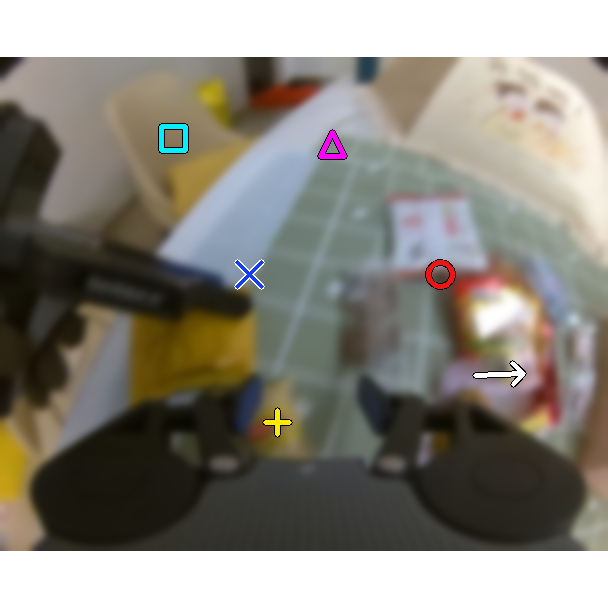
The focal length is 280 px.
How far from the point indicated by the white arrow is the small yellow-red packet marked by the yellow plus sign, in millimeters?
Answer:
around 174 millimetres
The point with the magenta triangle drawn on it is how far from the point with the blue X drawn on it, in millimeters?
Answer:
around 254 millimetres
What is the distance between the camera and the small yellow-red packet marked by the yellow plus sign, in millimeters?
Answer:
around 160 millimetres
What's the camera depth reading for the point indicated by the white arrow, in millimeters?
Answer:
around 156 millimetres
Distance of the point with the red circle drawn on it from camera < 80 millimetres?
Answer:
no
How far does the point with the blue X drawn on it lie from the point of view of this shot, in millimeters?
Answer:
around 229 millimetres
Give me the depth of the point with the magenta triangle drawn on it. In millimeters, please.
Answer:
around 350 millimetres
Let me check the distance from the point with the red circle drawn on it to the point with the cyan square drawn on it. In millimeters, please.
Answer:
around 971 millimetres
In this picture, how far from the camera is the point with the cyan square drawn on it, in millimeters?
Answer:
around 757 millimetres
